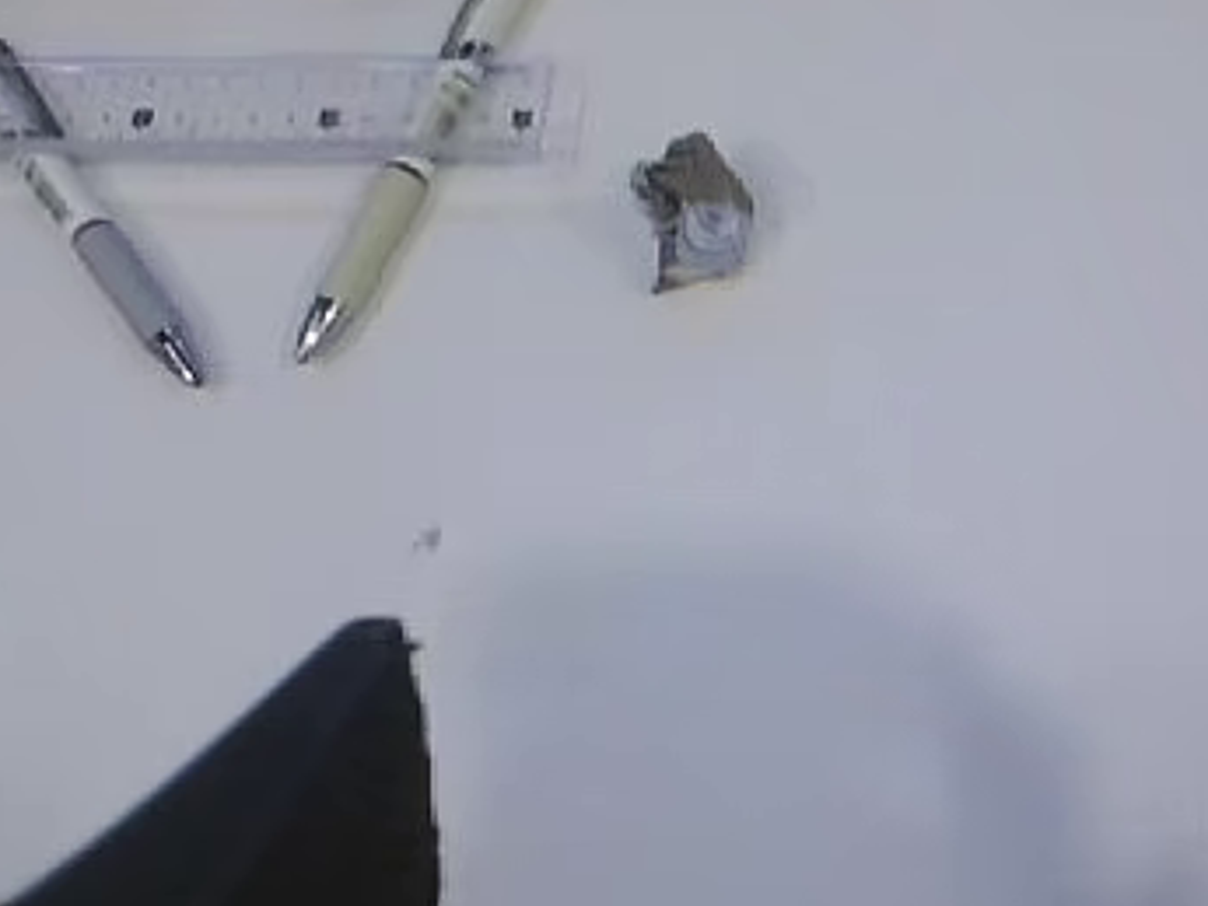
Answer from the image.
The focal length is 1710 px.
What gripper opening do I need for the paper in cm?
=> roughly 2.6 centimeters
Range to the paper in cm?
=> roughly 39.0 centimeters
